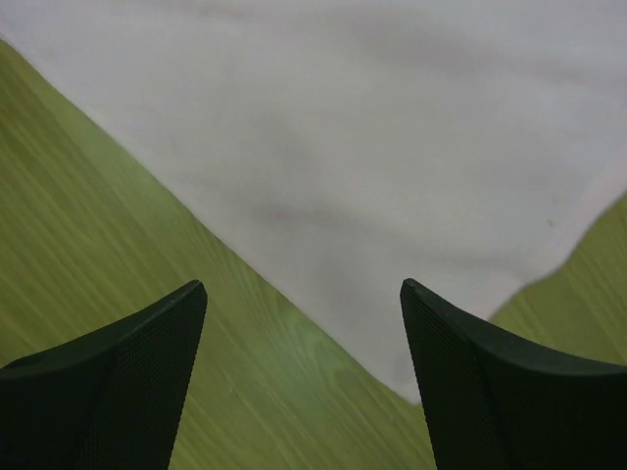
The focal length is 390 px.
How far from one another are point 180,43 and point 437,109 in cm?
16.1

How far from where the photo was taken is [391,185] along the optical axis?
9.43 inches

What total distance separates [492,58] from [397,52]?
5.7cm

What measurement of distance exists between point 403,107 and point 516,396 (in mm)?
200

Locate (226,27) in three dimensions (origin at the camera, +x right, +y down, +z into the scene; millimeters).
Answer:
(-54, -126, 230)

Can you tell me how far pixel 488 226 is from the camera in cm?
24.1

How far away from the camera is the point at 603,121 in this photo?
0.766 ft

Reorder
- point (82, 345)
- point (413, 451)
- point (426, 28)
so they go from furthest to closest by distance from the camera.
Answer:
point (413, 451) > point (426, 28) > point (82, 345)

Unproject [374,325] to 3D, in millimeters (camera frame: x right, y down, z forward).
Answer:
(38, 58, 252)

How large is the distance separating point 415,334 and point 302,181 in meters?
0.136

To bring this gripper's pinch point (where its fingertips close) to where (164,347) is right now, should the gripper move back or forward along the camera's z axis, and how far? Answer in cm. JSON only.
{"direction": "back", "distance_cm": 3.9}

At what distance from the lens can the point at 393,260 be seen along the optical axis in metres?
0.246

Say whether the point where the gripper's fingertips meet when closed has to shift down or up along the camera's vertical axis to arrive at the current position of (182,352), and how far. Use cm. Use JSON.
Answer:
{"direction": "down", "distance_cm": 1.8}

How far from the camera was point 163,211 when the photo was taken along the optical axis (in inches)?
9.67

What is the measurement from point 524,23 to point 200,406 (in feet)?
1.047

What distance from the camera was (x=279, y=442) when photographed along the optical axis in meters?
0.263

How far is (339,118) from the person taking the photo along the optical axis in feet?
0.769

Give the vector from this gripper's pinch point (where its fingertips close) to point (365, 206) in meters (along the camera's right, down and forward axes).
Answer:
(0.037, -0.039, 0.093)

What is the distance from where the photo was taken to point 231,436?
263 millimetres

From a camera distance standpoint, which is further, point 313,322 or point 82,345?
point 313,322

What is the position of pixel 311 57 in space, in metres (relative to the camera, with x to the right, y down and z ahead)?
(-0.003, -0.108, 0.230)

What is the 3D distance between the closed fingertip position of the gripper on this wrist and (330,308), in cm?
10.6

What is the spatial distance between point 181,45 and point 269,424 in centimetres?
25.2

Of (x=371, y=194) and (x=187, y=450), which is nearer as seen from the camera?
(x=371, y=194)

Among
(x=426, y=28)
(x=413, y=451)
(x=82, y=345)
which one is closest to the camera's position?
(x=82, y=345)

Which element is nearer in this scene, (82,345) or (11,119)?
(82,345)

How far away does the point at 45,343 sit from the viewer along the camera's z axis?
0.258 m
